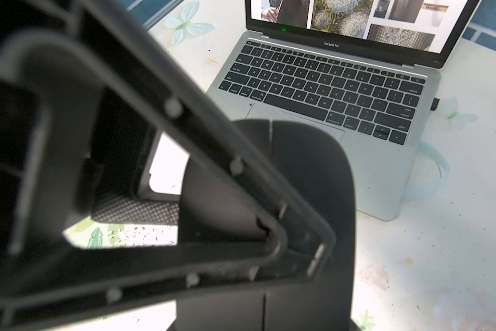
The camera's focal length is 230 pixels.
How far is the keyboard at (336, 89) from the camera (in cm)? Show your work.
Physical size ≈ 28.1 cm
Edge pixels: (235, 60), (415, 112)
Apparent size = √((415 − 235)² + (112 − 60)²) = 187 px
Distance = focal length × physical size / apparent size = 230 × 28.1 / 187 = 34.6 cm
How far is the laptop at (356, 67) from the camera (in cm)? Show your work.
Physical size ≈ 32.0 cm
Edge pixels: (246, 24), (434, 98)
Apparent size = √((434 − 246)² + (98 − 24)²) = 202 px
Distance = focal length × physical size / apparent size = 230 × 32.0 / 202 = 36.4 cm
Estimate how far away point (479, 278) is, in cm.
22.9
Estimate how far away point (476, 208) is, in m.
0.25
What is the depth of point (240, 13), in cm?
44.5
